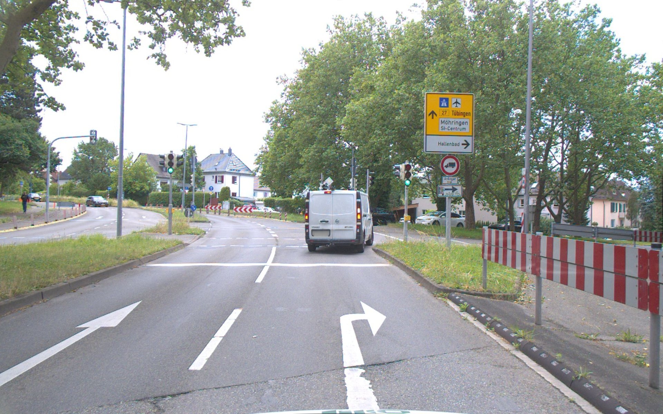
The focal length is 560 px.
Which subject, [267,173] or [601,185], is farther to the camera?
[267,173]

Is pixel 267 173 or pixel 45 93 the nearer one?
pixel 45 93

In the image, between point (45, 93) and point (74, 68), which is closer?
point (45, 93)

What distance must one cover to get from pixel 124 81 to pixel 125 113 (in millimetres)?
1048

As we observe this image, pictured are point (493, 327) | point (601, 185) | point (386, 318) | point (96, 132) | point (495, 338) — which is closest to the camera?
point (495, 338)

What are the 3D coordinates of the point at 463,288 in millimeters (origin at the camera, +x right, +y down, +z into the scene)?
(2187, 1395, 9635)

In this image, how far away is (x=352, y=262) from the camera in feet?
50.0

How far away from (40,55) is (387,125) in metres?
24.3

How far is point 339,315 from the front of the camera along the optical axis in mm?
7880

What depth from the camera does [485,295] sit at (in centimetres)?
936

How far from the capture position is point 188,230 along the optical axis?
25.7m

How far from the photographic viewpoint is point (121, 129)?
1946 cm

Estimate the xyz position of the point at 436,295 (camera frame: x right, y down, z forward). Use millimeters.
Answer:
(1733, 1519, 9713)

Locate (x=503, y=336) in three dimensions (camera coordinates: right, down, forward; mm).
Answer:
(1981, 1508, 6619)

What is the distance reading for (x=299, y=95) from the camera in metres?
63.1

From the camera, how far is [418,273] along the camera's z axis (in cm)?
1190

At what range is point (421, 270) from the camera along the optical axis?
1197cm

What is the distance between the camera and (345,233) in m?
17.3

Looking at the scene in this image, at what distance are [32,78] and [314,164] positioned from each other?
1614 inches

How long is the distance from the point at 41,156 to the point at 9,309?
42455 mm

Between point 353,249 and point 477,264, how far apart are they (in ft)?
17.0

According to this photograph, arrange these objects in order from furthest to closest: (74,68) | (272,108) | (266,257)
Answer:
(272,108), (266,257), (74,68)

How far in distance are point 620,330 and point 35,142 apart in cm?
4860
